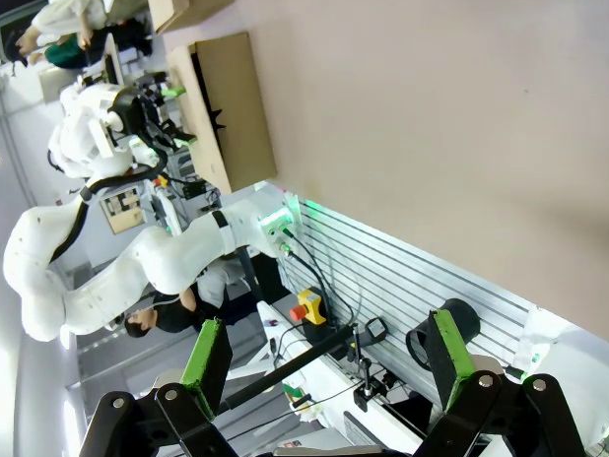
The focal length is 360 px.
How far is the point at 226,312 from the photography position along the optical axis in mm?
3148

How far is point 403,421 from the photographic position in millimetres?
688

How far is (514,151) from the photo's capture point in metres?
0.24

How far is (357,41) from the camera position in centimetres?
32.7

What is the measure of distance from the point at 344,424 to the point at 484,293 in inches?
26.34

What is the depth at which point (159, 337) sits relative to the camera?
14.361 ft

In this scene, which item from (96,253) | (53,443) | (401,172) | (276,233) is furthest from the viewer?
(96,253)

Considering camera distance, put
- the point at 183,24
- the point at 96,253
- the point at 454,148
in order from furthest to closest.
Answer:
the point at 96,253 → the point at 183,24 → the point at 454,148

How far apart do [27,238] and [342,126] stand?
0.70m

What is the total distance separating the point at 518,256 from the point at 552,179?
80 mm

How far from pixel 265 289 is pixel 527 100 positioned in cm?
236.8

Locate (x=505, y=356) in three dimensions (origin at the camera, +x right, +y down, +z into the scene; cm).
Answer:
(32.1, 20.3, 48.6)

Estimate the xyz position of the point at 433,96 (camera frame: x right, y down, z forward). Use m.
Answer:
(0.112, -0.116, 0.285)

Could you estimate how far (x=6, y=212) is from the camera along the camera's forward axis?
12.377ft

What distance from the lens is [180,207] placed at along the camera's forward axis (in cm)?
251.3

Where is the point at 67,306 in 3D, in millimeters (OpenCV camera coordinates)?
(-559, 182, 703)

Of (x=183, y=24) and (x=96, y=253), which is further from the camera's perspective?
(x=96, y=253)

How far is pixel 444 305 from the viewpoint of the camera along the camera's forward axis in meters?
0.56

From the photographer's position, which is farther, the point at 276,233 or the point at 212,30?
the point at 276,233

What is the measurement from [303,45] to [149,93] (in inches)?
12.86

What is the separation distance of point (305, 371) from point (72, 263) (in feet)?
20.06

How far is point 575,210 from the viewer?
211mm
